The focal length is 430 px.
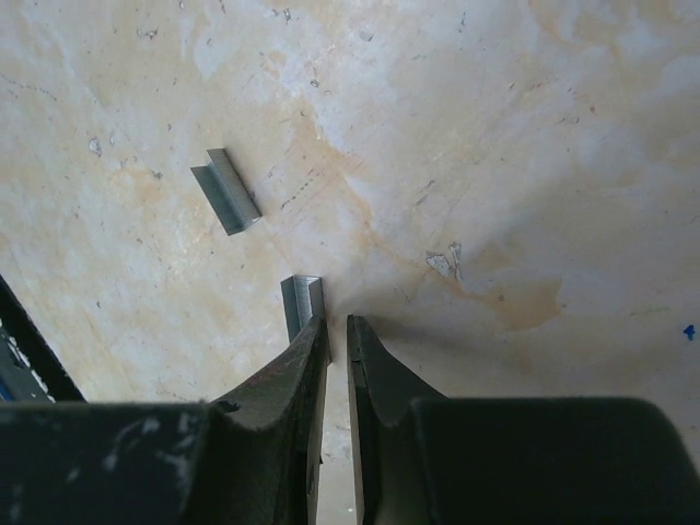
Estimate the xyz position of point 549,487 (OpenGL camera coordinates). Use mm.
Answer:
(14, -16, -30)

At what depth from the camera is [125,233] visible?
206mm

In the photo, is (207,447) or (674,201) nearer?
(207,447)

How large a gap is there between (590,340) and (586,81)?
0.216 ft

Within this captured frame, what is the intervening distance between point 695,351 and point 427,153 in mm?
84

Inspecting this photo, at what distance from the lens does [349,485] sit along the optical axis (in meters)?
0.179

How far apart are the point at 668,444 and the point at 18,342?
1.286 feet

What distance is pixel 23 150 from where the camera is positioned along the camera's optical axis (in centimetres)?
23.2

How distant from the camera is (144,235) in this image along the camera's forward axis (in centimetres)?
19.8

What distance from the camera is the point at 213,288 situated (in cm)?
18.5

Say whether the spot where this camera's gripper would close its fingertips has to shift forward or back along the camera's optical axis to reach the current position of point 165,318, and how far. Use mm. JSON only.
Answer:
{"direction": "forward", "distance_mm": 61}

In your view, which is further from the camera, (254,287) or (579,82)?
(254,287)

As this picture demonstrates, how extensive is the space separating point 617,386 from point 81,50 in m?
0.236

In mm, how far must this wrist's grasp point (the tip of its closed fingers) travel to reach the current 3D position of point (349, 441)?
55

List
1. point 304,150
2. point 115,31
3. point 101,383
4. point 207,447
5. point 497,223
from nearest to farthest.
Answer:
point 207,447, point 497,223, point 304,150, point 115,31, point 101,383

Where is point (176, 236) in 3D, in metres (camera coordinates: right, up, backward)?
(-0.076, 0.013, -0.187)

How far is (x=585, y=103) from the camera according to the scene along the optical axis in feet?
0.327

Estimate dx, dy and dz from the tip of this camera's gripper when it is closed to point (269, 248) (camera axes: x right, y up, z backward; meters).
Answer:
(-0.027, 0.027, -0.013)

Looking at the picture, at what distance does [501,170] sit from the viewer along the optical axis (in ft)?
0.371

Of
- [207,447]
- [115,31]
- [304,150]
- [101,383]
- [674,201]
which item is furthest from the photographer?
[101,383]

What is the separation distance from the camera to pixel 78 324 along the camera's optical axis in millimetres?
258

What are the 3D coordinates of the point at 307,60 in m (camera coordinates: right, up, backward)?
(-0.013, 0.063, -0.132)

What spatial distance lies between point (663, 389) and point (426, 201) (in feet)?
0.260

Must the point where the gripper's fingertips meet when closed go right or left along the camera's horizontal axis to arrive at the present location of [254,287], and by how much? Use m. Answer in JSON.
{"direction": "left", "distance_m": 0.035}

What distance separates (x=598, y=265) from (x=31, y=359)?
366 millimetres

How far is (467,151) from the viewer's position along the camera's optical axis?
0.381 ft

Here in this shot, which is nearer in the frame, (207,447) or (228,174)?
(207,447)
